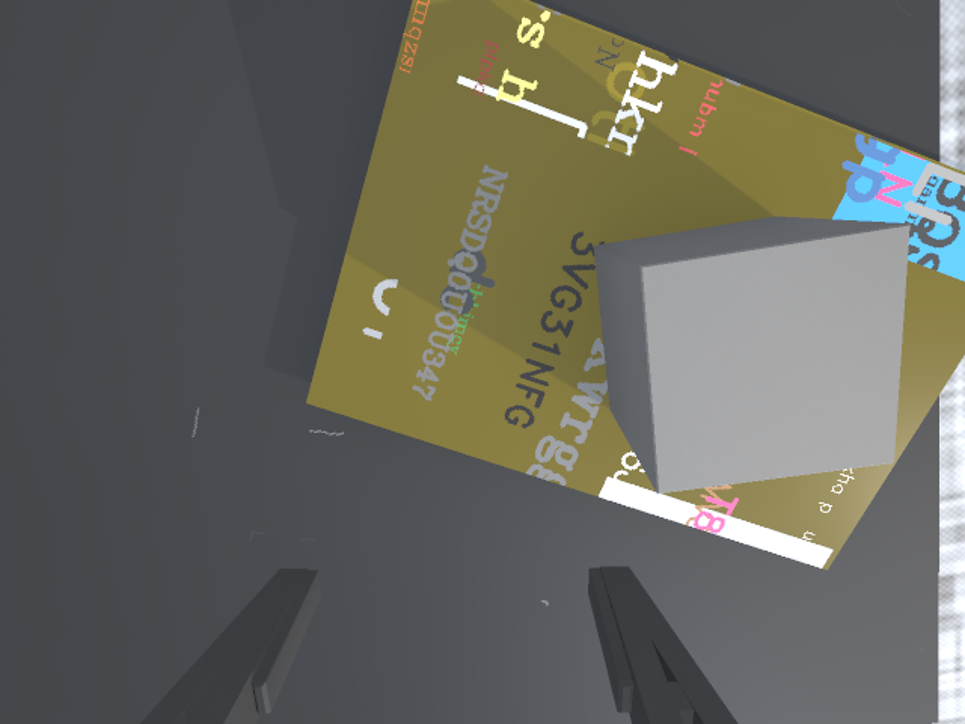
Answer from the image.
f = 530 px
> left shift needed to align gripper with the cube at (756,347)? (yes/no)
No.
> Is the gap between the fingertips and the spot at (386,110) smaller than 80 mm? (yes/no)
No.
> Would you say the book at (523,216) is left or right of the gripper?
From what I can see, right.
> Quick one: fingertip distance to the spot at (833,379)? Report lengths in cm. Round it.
That's about 8 cm.
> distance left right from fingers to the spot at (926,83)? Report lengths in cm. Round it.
Looks like 12 cm to the right.
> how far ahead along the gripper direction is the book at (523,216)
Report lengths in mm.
Around 79 mm forward.
